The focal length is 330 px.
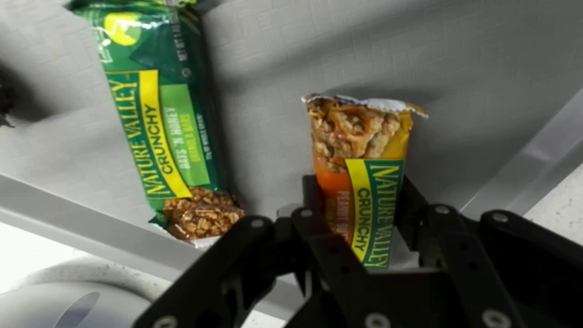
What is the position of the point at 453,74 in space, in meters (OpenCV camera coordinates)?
(0.078, -0.042, 0.163)

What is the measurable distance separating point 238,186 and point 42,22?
0.122 meters

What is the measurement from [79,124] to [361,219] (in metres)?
0.155

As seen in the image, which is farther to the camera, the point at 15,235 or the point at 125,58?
the point at 15,235

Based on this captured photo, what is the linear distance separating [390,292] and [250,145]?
11.5 cm

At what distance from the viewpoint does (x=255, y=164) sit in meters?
0.188

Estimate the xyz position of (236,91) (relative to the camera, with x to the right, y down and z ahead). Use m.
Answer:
(-0.029, -0.035, 0.167)

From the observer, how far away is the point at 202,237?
190 millimetres

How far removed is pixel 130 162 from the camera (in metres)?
0.188

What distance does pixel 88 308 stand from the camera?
0.196m

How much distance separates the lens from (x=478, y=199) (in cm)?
19.7

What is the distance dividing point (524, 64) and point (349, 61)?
0.084 m

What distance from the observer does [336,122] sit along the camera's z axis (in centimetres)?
13.8

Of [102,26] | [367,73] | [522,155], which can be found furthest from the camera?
[522,155]

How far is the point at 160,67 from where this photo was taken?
14.0 centimetres

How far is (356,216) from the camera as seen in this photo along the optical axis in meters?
0.155

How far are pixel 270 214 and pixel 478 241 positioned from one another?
12.9 cm

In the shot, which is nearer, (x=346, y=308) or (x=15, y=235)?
(x=346, y=308)

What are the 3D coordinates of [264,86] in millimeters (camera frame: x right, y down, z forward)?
(-15, -37, 166)

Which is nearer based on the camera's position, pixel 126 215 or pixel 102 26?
pixel 102 26

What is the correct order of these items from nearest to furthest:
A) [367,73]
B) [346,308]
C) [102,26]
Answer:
[346,308] < [102,26] < [367,73]

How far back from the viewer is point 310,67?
0.529 feet

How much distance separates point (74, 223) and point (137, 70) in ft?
0.380
